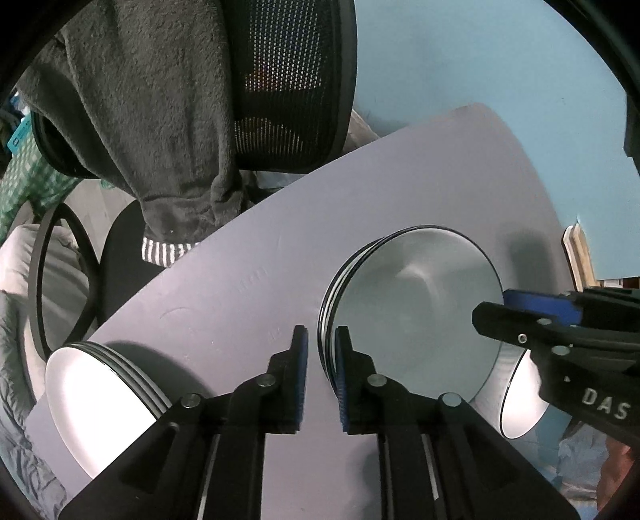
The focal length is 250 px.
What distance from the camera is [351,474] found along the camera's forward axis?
163 mm

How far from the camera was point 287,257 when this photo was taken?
0.177 metres

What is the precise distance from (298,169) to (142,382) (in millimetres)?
294

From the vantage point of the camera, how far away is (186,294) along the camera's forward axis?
165 mm

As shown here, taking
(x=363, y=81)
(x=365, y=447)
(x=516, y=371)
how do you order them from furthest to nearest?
(x=363, y=81) → (x=365, y=447) → (x=516, y=371)

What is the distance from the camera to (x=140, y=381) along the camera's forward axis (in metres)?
0.118

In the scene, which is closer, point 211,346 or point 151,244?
point 211,346

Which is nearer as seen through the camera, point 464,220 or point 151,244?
point 464,220

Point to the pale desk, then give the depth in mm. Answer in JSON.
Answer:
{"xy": [400, 192], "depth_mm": 193}

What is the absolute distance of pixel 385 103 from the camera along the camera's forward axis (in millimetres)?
399

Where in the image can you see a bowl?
(524, 400)

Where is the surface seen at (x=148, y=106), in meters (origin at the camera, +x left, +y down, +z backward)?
(0.185, -0.178, -0.174)

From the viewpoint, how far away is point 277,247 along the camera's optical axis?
177 mm

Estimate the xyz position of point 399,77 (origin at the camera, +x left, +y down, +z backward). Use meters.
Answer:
(-0.144, -0.344, -0.323)

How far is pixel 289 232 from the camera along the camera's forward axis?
17.8 cm

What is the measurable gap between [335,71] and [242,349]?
0.225 meters

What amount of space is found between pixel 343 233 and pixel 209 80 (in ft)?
0.660

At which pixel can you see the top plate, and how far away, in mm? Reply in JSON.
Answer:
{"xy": [416, 304], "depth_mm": 139}

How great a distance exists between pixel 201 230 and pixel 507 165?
0.449 meters

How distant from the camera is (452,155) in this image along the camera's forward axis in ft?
0.673
